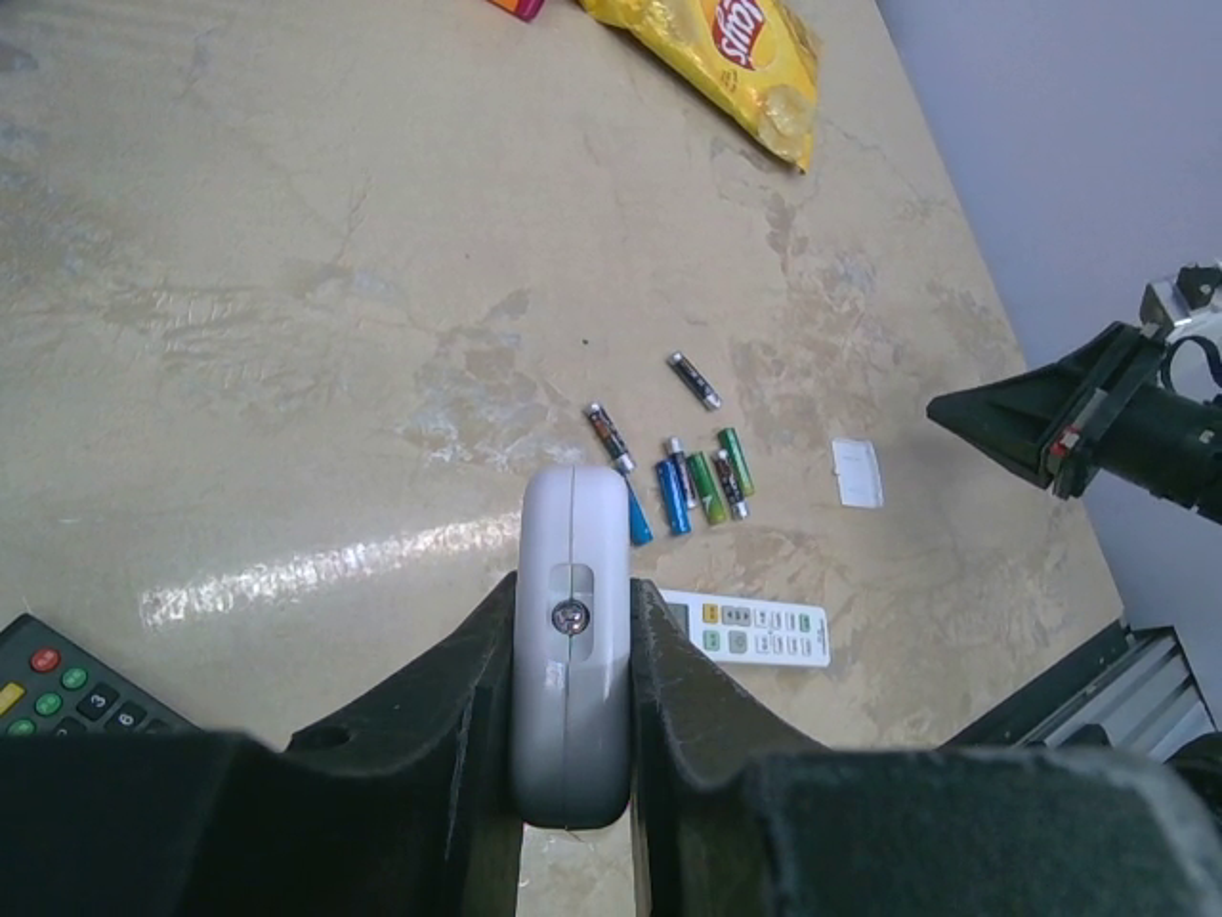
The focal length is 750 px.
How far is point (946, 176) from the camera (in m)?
0.74
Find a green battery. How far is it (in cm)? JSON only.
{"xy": [701, 476], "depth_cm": 43.5}
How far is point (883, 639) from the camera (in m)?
0.49
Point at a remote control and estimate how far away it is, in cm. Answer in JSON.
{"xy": [753, 631], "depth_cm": 40.7}
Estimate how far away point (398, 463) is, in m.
0.35
